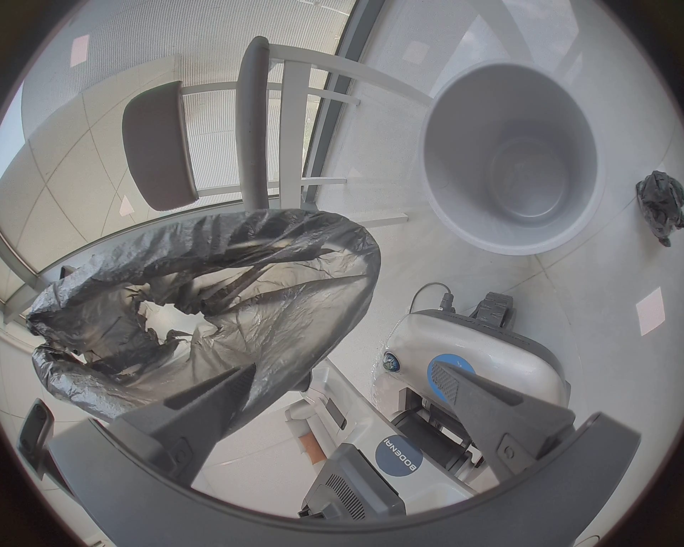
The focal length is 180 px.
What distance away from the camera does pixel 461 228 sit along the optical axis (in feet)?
0.67

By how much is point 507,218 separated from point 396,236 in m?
0.36

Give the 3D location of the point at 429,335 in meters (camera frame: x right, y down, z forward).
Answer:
(0.158, 0.111, 0.301)

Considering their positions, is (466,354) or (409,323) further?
(409,323)

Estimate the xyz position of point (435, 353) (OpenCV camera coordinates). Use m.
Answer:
(0.161, 0.138, 0.280)

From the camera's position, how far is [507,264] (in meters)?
0.33

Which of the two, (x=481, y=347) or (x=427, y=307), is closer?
(x=481, y=347)

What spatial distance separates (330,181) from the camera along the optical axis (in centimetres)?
73.1

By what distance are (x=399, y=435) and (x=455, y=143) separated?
19.28 inches

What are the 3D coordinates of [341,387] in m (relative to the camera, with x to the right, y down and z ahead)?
(0.000, 0.266, 0.389)

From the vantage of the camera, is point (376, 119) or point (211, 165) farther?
point (211, 165)

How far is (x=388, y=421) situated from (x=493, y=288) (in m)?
0.39

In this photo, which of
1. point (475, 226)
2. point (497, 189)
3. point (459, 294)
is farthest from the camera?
point (459, 294)

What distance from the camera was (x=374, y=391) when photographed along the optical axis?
497 mm

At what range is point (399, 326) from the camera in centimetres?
38.5

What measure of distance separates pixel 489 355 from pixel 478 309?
0.493 feet

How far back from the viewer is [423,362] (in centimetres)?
30.1

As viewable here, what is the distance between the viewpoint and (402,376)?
1.141ft

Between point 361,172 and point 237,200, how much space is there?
68.6 cm

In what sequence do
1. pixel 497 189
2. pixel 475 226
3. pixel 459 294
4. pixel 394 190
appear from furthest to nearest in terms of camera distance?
pixel 394 190, pixel 459 294, pixel 497 189, pixel 475 226

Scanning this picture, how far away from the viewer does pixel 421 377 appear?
0.990 ft

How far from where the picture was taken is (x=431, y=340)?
0.29 metres

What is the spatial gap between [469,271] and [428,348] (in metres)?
0.26
